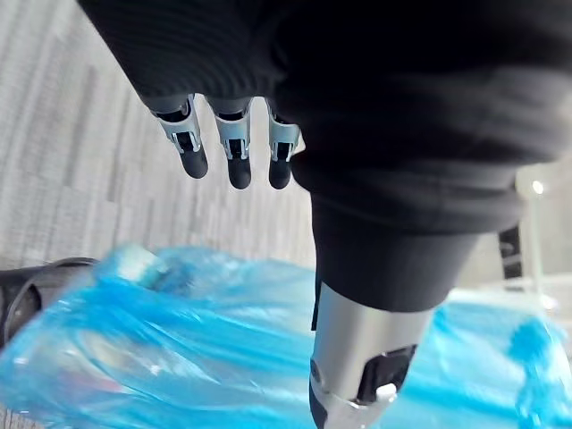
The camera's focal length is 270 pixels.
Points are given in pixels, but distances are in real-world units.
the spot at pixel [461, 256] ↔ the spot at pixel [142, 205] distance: 91.8 cm.
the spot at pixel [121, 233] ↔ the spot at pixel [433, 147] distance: 87.7 cm.
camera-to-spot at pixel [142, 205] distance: 83.2 cm.
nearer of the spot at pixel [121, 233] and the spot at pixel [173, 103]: The spot at pixel [173, 103].
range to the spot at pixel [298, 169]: 6.7 cm.
